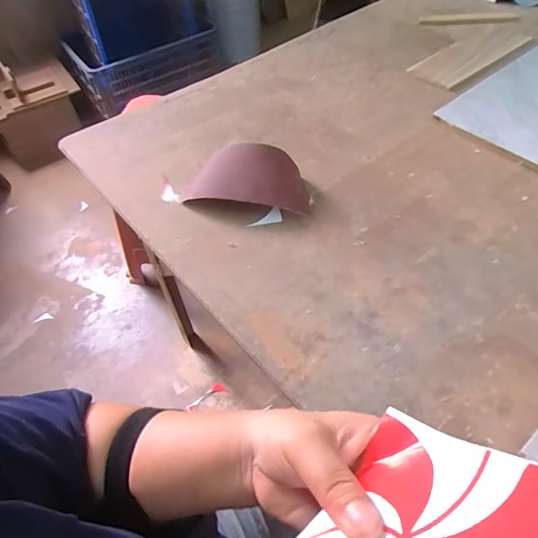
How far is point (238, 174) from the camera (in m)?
0.630
